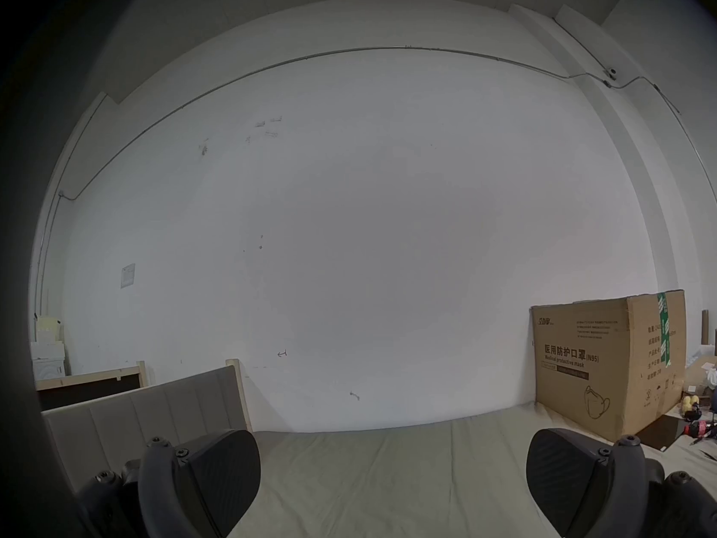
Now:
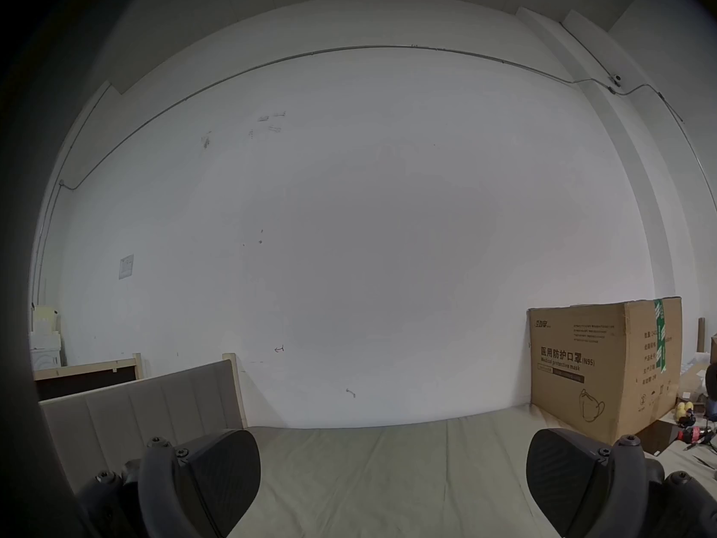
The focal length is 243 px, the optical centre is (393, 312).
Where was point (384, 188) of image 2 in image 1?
[383, 190]
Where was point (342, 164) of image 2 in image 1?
[340, 167]
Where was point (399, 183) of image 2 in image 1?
[397, 184]
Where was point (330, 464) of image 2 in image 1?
[335, 467]
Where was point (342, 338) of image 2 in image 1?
[345, 341]
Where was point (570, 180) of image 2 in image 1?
[568, 176]
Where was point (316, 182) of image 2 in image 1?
[314, 186]
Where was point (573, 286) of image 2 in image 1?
[575, 282]
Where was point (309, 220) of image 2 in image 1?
[308, 224]
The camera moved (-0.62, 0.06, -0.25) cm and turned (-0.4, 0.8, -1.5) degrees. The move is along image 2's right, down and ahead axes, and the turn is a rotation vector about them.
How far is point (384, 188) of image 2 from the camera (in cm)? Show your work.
Same point in image 1: (383, 190)
Lens distortion: too large to triangulate
Depth by eye ≈ 112.4 cm
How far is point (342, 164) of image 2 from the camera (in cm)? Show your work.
Same point in image 1: (340, 167)
Lens distortion: too large to triangulate
Depth by eye ≈ 111.9 cm
